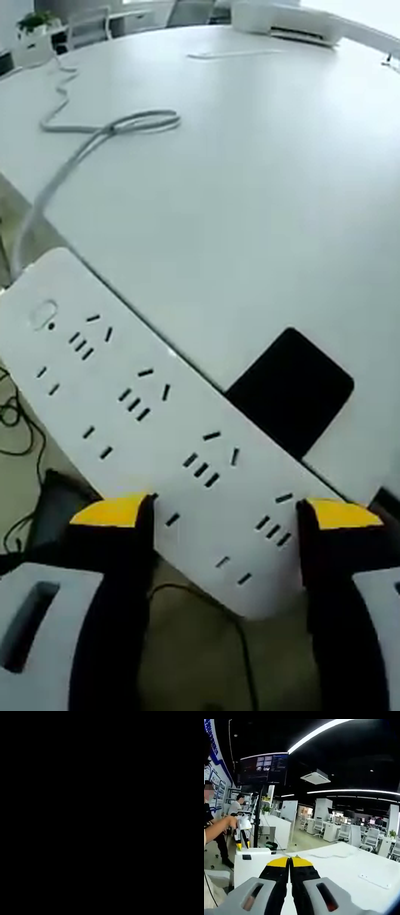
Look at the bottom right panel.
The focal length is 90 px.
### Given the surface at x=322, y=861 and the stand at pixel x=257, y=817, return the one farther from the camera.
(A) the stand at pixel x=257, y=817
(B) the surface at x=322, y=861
A

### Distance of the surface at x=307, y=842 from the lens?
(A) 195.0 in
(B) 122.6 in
B

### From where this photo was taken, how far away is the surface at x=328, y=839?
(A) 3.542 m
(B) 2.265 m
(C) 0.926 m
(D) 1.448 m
A

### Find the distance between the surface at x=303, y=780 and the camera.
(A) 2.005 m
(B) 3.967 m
B

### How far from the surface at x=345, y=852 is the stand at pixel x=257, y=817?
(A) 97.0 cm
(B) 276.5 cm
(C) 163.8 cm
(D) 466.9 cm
A

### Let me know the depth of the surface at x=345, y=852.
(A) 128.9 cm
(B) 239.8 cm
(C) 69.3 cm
C

